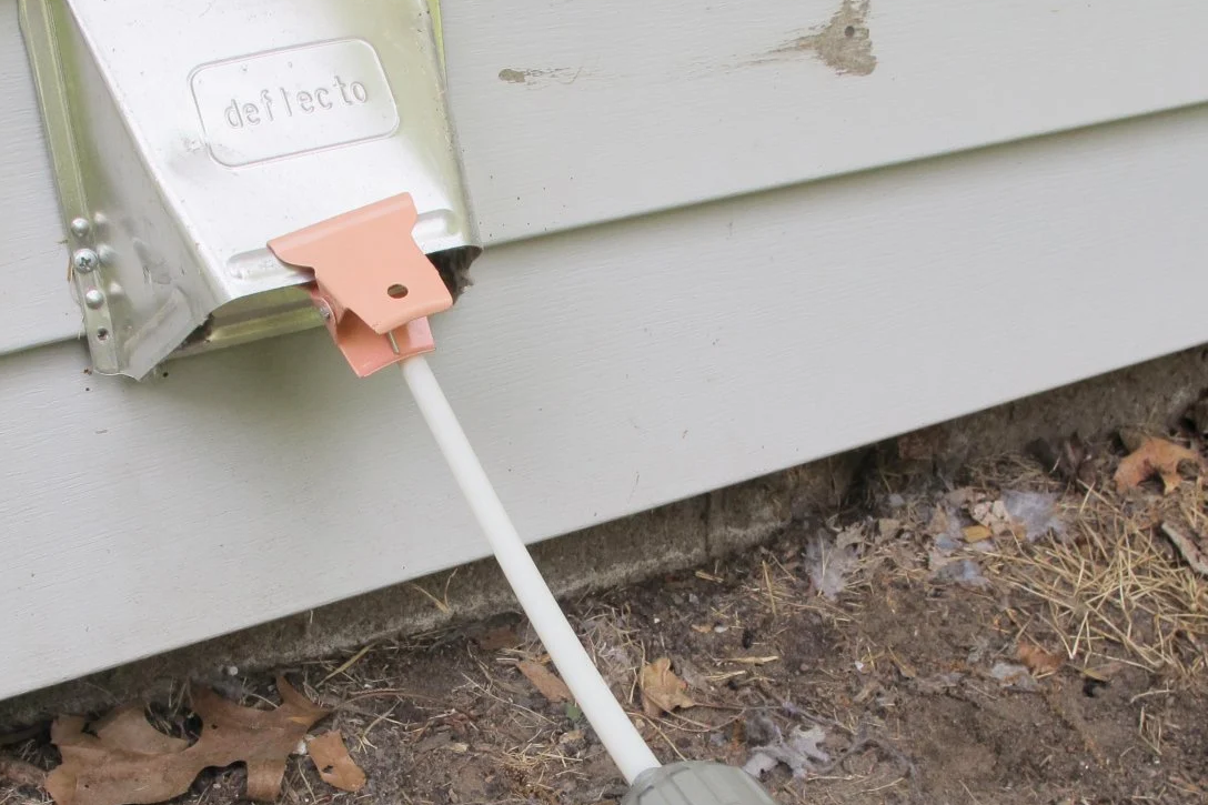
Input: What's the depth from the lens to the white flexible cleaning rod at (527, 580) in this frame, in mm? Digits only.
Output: 487
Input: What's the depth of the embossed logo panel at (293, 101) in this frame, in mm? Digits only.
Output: 476
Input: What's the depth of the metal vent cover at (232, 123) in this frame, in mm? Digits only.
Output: 472
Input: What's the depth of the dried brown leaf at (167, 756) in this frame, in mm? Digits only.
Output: 670
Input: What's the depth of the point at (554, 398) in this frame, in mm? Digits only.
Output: 647
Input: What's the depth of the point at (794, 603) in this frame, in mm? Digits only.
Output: 792
